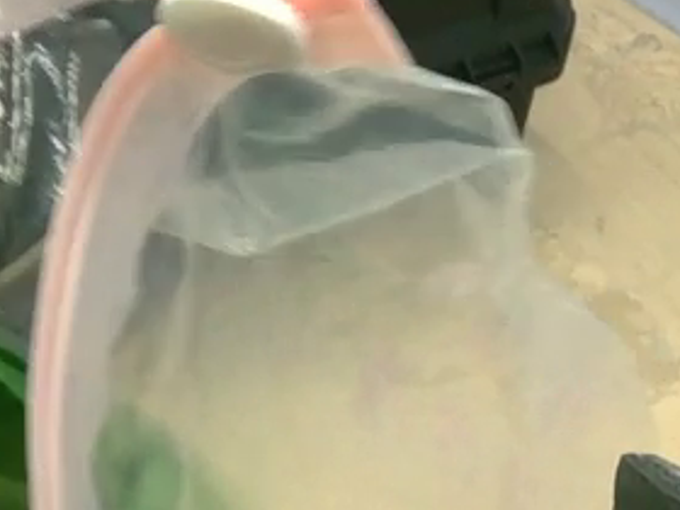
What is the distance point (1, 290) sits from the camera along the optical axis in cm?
14.3

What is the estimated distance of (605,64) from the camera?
0.747m

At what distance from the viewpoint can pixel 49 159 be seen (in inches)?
5.66

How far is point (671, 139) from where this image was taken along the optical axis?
0.688 m

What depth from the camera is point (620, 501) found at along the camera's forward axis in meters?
0.148

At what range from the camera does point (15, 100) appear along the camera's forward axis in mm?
144
